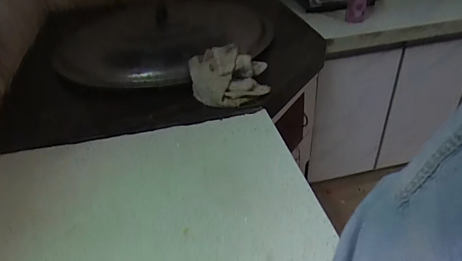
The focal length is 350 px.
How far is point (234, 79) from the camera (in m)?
0.82
